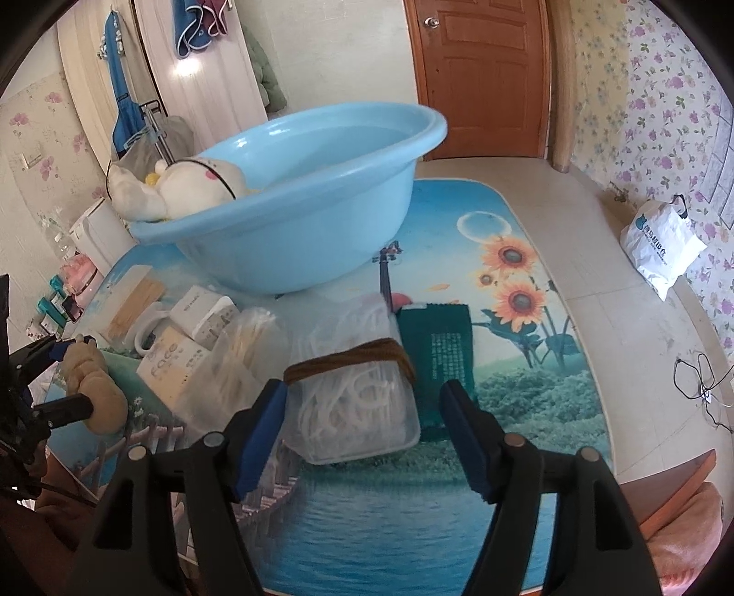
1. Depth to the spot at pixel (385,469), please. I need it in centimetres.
11.6
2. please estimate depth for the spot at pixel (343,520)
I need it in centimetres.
10.2
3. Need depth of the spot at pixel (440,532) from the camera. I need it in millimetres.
91
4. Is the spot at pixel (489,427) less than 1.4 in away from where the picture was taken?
Nope.
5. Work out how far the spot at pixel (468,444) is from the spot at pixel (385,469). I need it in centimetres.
5.4
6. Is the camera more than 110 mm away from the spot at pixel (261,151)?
Yep.
